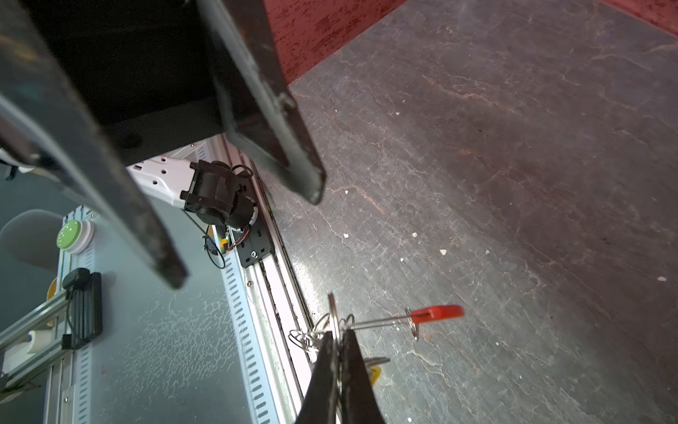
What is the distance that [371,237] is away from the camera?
0.42 meters

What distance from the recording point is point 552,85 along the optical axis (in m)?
0.42

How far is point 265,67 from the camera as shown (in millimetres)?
72

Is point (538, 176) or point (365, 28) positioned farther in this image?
point (365, 28)

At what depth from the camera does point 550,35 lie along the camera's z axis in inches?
17.62

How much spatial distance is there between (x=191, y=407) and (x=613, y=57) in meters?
0.89

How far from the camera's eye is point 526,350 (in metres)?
0.32

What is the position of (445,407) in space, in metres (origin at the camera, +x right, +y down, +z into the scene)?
(0.137, 0.235, 0.320)

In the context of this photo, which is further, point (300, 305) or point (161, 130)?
point (300, 305)

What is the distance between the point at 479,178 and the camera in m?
0.40

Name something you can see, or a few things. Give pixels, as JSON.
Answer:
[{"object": "keyring", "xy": [382, 321]}]

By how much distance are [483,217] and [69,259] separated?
0.97 meters

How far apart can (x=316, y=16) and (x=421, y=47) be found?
258mm

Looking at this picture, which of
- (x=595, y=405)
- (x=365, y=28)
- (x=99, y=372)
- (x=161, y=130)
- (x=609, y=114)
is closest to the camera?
(x=161, y=130)

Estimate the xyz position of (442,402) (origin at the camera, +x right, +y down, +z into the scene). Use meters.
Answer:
(0.133, 0.231, 0.322)

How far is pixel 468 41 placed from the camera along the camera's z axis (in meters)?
0.50

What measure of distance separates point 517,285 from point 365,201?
249mm

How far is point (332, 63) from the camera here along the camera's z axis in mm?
587
